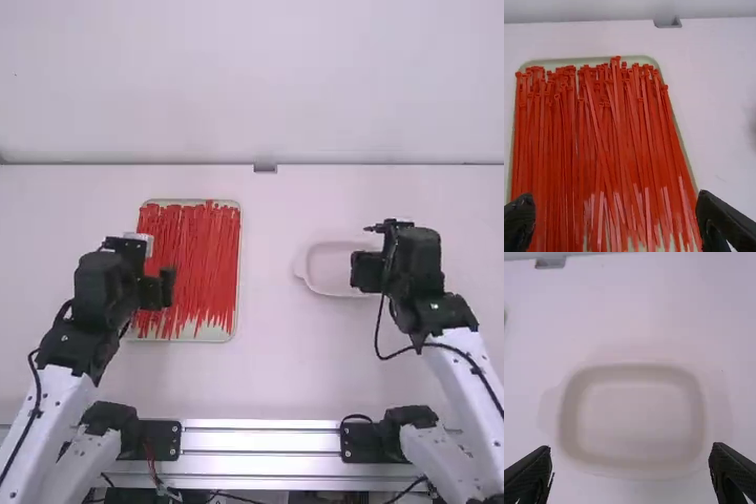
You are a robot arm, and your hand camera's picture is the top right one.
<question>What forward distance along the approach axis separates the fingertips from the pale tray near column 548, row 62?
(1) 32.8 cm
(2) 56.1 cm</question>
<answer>1</answer>
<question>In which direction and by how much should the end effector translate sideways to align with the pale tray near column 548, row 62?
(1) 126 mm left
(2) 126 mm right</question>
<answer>1</answer>
